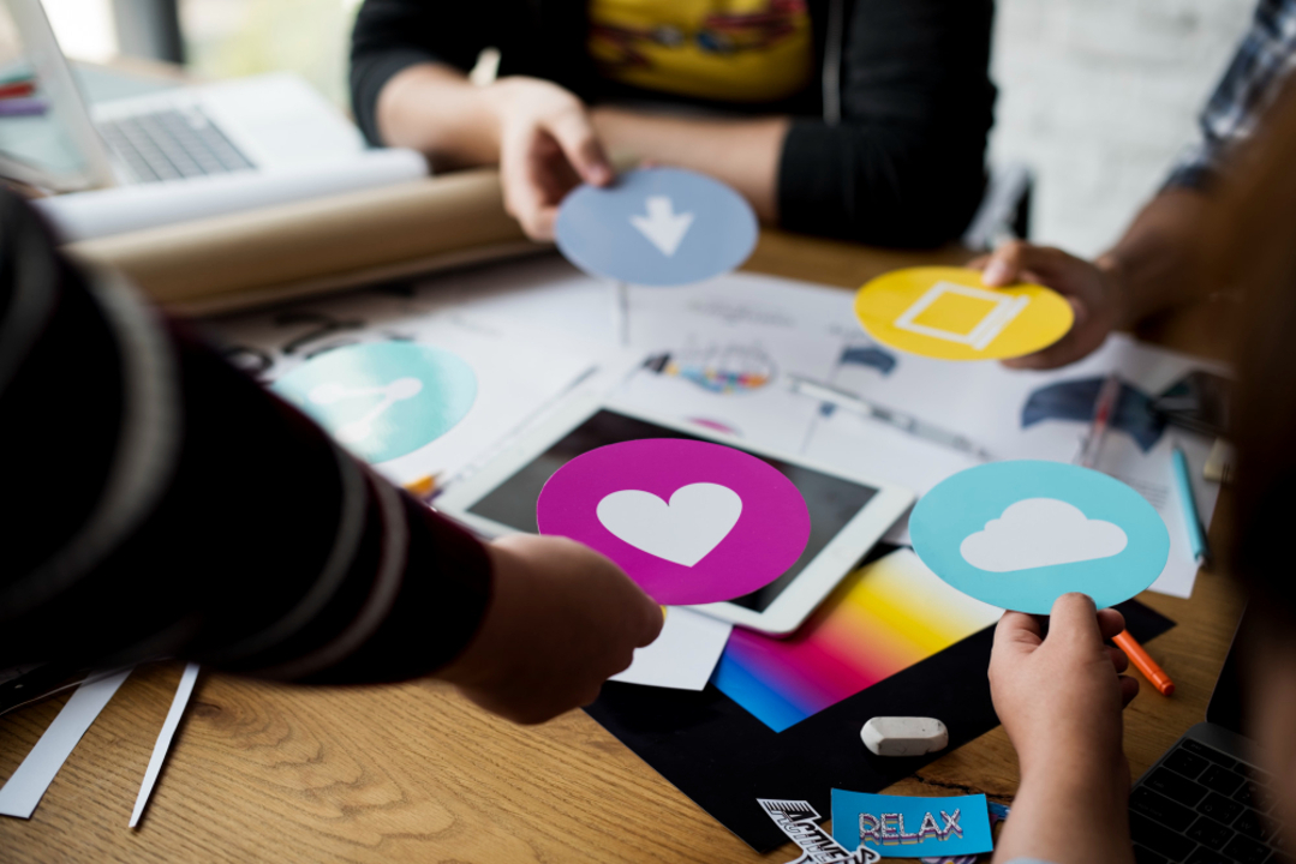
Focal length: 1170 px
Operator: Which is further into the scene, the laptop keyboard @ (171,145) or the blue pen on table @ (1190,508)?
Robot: the laptop keyboard
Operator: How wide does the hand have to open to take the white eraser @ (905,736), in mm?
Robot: 18 millimeters
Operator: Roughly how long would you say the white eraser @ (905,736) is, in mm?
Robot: 42 millimeters
